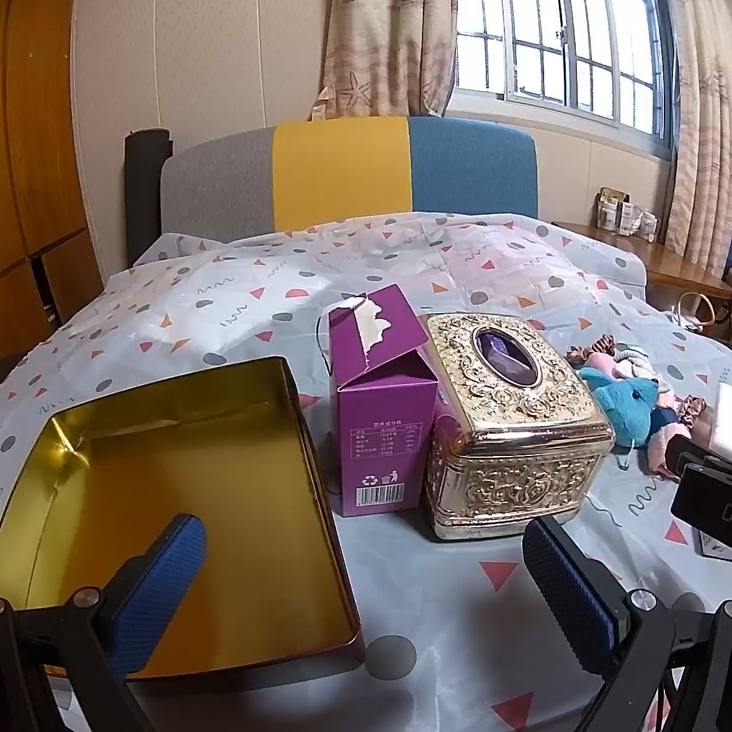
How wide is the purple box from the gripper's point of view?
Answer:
6.0 cm.
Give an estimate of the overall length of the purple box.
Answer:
16.2 cm.
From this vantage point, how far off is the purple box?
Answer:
21.1 cm.
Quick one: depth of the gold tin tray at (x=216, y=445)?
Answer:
34.3 cm.
